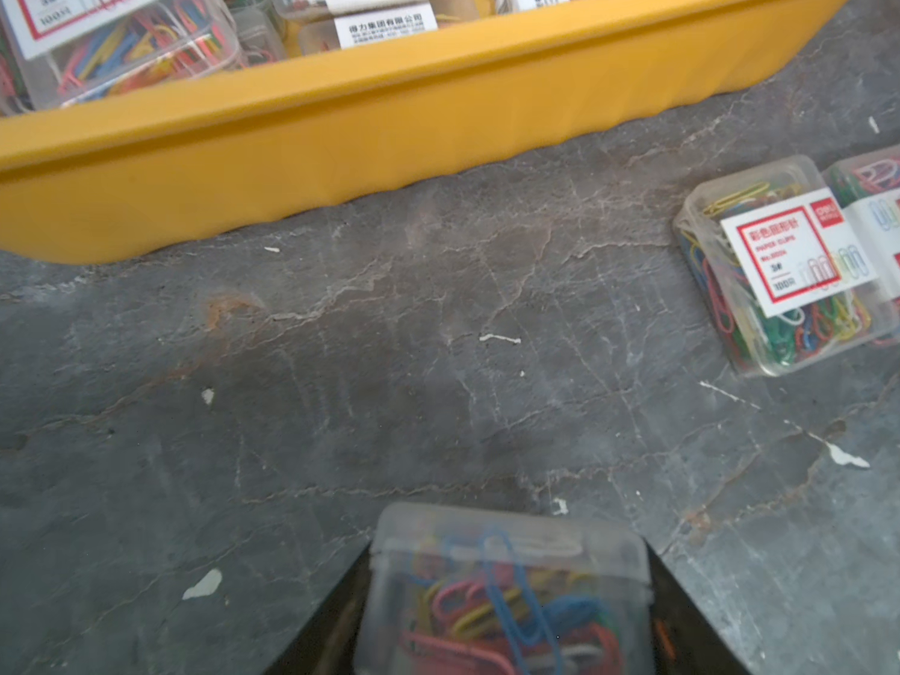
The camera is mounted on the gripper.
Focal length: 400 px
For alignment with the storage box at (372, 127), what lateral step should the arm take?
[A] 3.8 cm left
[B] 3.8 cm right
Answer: A
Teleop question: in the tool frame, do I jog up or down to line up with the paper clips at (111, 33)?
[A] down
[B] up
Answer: B
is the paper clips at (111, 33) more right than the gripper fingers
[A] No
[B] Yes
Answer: A
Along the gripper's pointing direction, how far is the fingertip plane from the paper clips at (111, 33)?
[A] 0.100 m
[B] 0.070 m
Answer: B
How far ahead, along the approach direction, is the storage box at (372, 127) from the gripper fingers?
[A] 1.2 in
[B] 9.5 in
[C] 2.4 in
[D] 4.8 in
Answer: C
